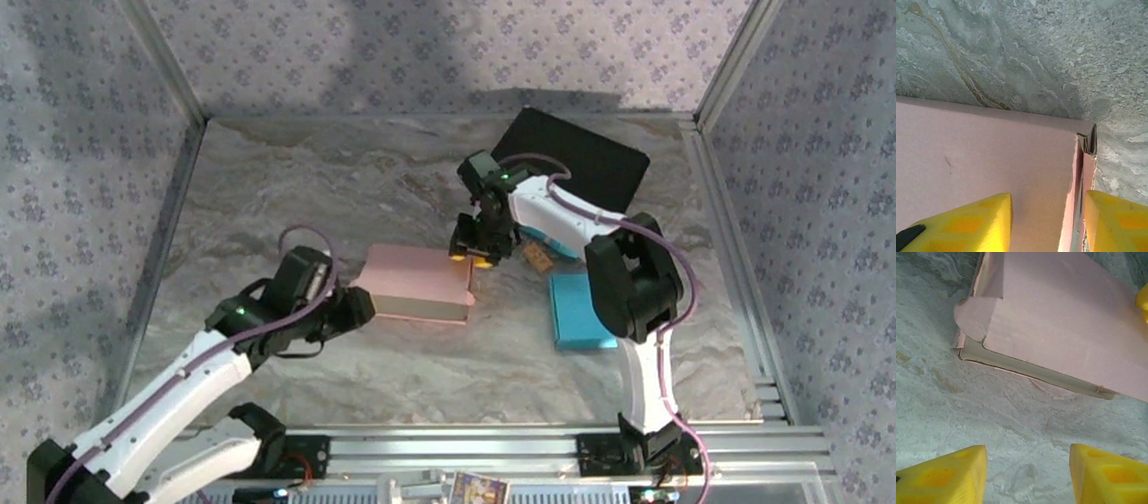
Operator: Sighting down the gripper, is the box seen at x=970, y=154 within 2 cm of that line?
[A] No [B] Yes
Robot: A
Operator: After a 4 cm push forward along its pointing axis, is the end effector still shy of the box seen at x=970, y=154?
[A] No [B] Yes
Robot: A
